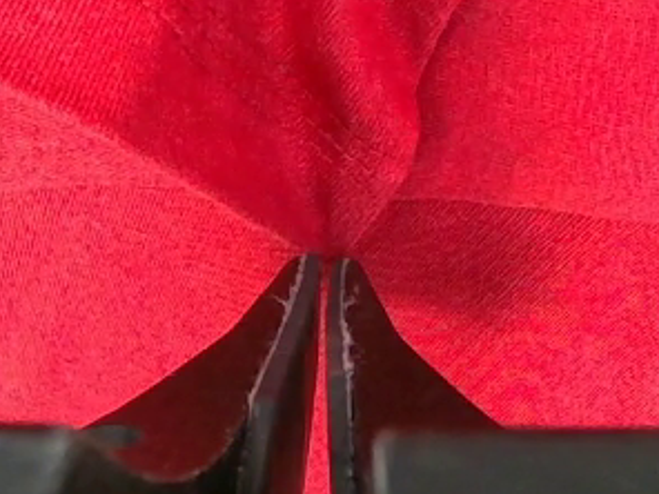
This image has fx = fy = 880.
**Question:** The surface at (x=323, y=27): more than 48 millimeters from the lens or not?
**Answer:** Yes.

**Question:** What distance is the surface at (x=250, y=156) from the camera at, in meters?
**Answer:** 0.127 meters.

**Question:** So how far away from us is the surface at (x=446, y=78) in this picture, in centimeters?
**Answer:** 12.5 centimeters.

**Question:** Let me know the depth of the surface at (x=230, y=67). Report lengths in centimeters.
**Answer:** 12.1 centimeters.

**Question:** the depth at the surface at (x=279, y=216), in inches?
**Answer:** 5.3 inches.

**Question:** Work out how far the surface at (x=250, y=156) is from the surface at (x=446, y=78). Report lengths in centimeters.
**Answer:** 3.1 centimeters.

